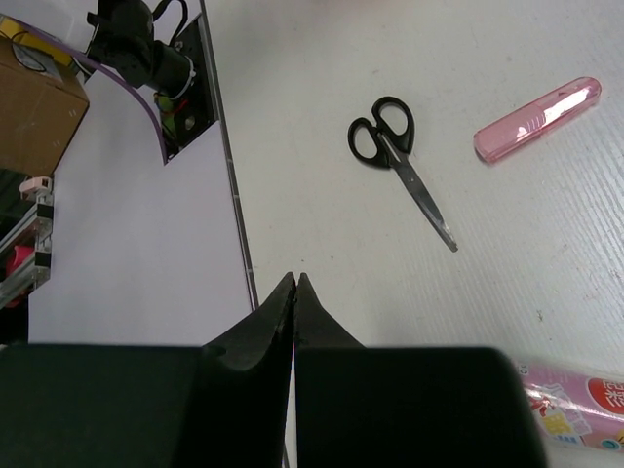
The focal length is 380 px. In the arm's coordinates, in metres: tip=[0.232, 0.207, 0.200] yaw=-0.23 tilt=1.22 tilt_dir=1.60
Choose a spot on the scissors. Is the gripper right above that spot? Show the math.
Scissors: pixel (395, 146)
Where the gripper would land: (440, 310)
Error right in the image ≈ -0.027 m
Error up in the image ≈ 0.146 m
Image right, in the arm's axes = (cos(yaw), sin(yaw)) = (cos(-0.23), sin(-0.23)) = (0.974, -0.228)
Image up, in the arm's axes = (-sin(yaw), cos(yaw)) = (0.228, 0.974)
Move = error right × image right + error up × image up = -0.027 × (0.974, -0.228) + 0.146 × (0.228, 0.974) = (0.007, 0.148) m
Goal = tip + move = (0.232, 0.207) + (0.007, 0.148) = (0.239, 0.355) m
Length of the move = √(0.007² + 0.148²) = 0.148 m
Lined up (within 0.02 m)? 0.148 ≥ 0.02, so no
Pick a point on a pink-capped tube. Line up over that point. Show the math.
Pink-capped tube: pixel (564, 102)
Where the gripper would land: (440, 310)
Error right in the image ≈ 0.102 m
Error up in the image ≈ 0.140 m
Image right, in the arm's axes = (cos(yaw), sin(yaw)) = (cos(-0.23), sin(-0.23)) = (0.974, -0.228)
Image up, in the arm's axes = (-sin(yaw), cos(yaw)) = (0.228, 0.974)
Move = error right × image right + error up × image up = 0.102 × (0.974, -0.228) + 0.140 × (0.228, 0.974) = (0.131, 0.113) m
Goal = tip + move = (0.232, 0.207) + (0.131, 0.113) = (0.363, 0.320) m
Length of the move = √(0.131² + 0.113²) = 0.173 m
Already lined up (within 0.02 m)? 0.173 ≥ 0.02, so no
